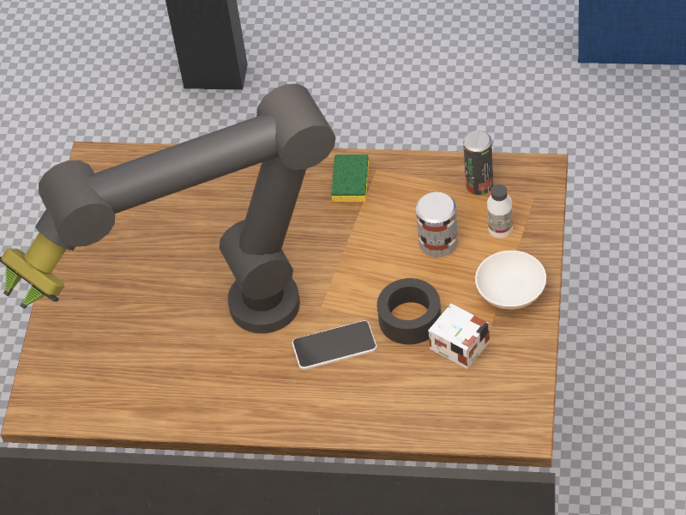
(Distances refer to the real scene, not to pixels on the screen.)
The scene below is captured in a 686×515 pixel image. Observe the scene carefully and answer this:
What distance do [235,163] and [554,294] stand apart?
686 millimetres

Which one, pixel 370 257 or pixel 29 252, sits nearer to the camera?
pixel 29 252

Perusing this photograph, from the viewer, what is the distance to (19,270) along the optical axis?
3.439 m

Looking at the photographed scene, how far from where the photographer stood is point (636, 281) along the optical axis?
183.82 inches

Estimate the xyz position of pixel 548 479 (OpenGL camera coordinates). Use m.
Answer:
(0.339, -0.366, -3.361)

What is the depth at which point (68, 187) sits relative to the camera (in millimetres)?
3398

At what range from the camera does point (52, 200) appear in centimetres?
340.6

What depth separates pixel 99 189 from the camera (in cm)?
340.4

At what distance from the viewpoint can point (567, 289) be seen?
4.672 metres

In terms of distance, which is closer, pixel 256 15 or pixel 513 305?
pixel 513 305

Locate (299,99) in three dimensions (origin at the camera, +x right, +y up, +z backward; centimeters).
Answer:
(-7.3, 26.5, -342.7)

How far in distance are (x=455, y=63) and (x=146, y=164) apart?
1.866 metres

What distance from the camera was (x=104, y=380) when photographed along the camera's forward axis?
12.132 ft

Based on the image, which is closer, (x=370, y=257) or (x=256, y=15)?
(x=370, y=257)

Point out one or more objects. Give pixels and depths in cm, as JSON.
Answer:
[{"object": "phone", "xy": [333, 345], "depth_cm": 369.3}, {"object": "can", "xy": [436, 224], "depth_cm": 372.6}]

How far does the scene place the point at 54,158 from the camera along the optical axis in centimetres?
505.7

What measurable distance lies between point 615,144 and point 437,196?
1.281m

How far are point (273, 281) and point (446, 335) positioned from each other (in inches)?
12.67
